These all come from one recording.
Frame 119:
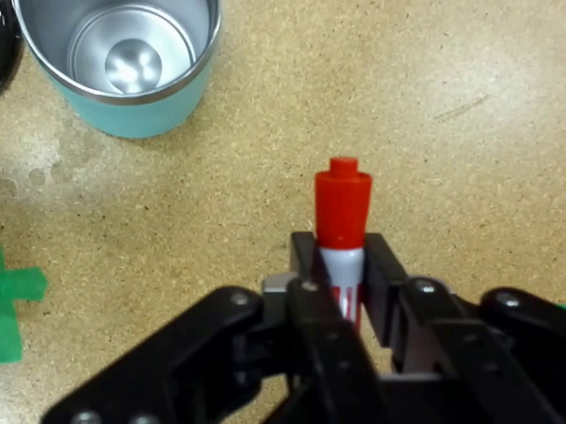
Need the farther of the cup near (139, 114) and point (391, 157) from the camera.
Point (391, 157)
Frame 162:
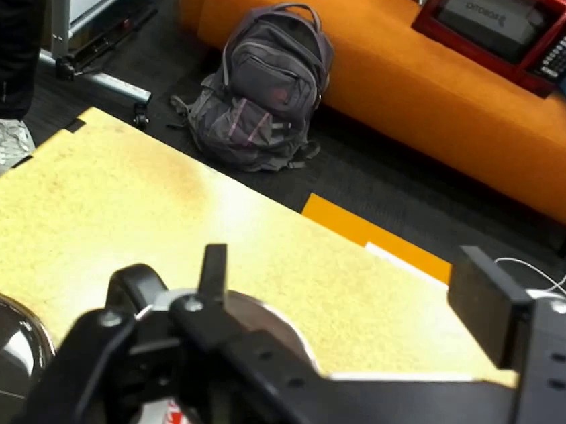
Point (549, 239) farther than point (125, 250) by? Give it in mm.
1467 millimeters
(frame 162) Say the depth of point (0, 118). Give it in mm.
1152 millimeters
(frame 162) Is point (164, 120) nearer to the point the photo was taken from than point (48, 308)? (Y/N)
N
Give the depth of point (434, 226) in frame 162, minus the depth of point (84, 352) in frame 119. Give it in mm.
1327 millimeters
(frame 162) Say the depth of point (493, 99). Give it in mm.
1433 millimeters
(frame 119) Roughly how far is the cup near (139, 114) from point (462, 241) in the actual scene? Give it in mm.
247 millimeters
